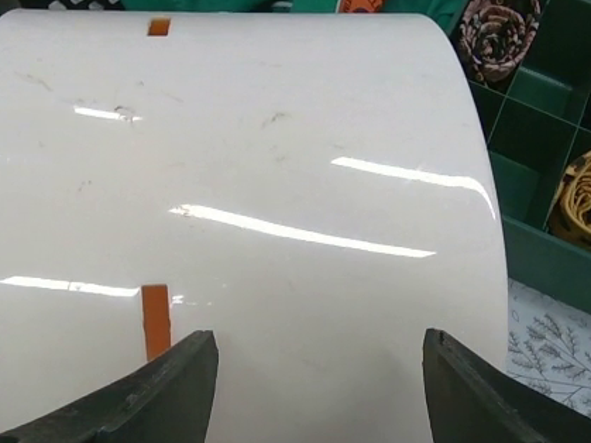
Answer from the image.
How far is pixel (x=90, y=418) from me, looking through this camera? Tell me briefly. Roughly 8.6 centimeters.
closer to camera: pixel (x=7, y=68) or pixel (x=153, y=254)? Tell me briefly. Closer: pixel (x=153, y=254)
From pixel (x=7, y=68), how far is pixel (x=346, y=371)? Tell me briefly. I'd say 14.3 centimeters.
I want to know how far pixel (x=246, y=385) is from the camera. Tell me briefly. Close to 15.9 centimeters.
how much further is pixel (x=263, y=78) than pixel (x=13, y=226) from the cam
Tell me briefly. Just about 3.1 centimeters.
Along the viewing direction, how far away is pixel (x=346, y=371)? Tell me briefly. I'd say 16.2 centimeters.
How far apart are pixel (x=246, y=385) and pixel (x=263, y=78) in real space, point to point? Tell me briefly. Looks like 10.0 centimeters.
